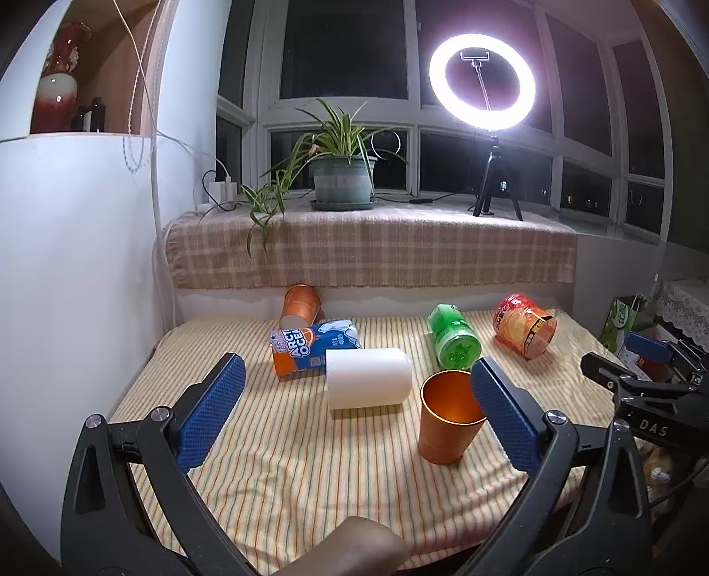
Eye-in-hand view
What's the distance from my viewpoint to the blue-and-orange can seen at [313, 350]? The depth is 35.0 centimeters.
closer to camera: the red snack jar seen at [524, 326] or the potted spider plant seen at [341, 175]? The red snack jar is closer.
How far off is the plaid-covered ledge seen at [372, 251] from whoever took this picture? The depth is 49.0 centimeters.
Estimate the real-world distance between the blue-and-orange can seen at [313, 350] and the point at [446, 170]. Around 113.2 centimeters.
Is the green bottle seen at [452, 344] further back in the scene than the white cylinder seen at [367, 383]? yes
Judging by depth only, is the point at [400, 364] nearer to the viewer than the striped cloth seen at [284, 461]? no
